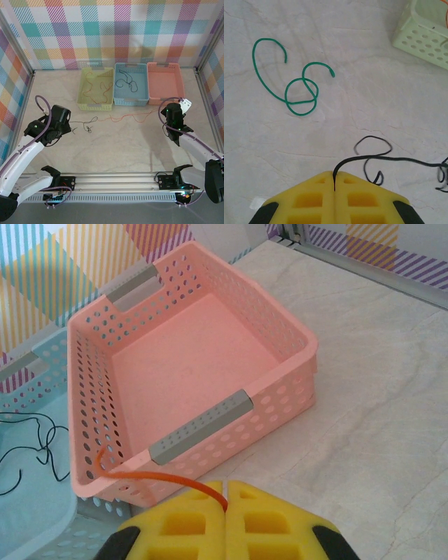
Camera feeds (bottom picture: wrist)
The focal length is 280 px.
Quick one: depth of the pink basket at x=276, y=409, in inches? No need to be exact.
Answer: roughly 9 inches
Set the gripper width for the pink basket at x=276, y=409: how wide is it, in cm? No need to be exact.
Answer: roughly 21 centimeters
